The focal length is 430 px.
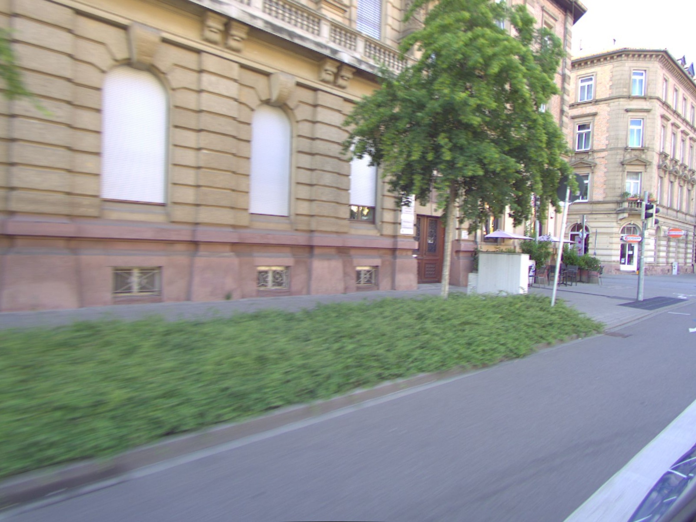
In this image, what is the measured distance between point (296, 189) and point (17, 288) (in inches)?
258

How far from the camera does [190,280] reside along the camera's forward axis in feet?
31.8

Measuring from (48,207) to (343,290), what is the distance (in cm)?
736

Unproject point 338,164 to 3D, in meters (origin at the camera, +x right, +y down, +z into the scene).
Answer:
(-0.29, -2.67, 12.36)

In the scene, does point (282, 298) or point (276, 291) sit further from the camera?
point (276, 291)

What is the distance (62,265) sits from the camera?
7.95 meters

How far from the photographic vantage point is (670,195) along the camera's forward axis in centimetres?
3503

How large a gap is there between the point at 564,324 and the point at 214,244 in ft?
25.0

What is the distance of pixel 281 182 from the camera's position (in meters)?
11.7

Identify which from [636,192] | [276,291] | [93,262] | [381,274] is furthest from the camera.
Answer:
[636,192]

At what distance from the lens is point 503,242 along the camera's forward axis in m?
18.6

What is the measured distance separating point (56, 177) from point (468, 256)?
13486mm

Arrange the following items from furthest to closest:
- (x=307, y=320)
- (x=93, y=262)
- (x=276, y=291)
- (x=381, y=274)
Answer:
(x=381, y=274)
(x=276, y=291)
(x=93, y=262)
(x=307, y=320)

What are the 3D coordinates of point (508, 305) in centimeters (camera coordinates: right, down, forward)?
(288, 77, 787)

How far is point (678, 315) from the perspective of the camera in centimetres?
1126

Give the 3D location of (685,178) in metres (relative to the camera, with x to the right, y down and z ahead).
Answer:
(28.75, -6.76, 37.67)

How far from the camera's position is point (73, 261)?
8.09m

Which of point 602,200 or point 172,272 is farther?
point 602,200

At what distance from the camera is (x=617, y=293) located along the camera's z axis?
16.0 metres

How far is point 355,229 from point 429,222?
13.5ft

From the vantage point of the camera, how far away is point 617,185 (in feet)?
106

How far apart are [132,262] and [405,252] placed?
28.1 ft

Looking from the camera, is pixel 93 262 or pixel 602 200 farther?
pixel 602 200
